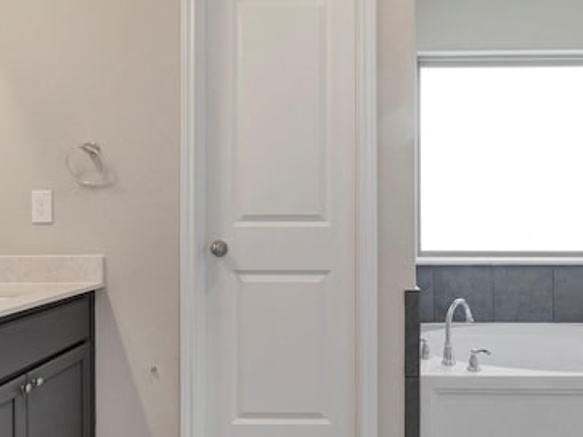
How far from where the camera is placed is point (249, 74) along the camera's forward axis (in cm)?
234

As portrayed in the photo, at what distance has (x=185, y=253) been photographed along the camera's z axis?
7.47 feet

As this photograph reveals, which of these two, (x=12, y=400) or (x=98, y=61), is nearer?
(x=12, y=400)

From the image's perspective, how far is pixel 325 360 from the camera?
2354mm

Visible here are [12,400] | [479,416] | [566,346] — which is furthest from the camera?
[566,346]

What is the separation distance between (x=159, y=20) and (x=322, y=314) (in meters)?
1.28

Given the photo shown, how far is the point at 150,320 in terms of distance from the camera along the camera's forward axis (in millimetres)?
2316

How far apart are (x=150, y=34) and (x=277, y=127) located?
23.2 inches

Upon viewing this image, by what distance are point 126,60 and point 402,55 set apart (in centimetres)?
104

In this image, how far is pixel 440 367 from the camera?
2.36 meters

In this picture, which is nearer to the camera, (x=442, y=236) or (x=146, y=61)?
(x=146, y=61)

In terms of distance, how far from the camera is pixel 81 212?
7.60 feet

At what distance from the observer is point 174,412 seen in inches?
91.6

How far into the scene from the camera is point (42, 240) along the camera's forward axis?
7.64 feet

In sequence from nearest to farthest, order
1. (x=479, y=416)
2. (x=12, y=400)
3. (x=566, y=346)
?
1. (x=12, y=400)
2. (x=479, y=416)
3. (x=566, y=346)

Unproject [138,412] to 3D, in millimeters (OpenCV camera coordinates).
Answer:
(-570, 726, 2334)

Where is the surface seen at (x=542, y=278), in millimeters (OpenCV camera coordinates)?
(1335, 319, 3122)

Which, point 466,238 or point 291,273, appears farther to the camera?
point 466,238

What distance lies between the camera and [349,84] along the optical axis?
90.4 inches

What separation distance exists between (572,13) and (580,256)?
1332 mm

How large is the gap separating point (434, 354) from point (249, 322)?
99 centimetres

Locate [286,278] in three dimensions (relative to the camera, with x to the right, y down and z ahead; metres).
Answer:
(-0.02, 0.23, 2.36)

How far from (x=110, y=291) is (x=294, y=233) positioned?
2.40ft
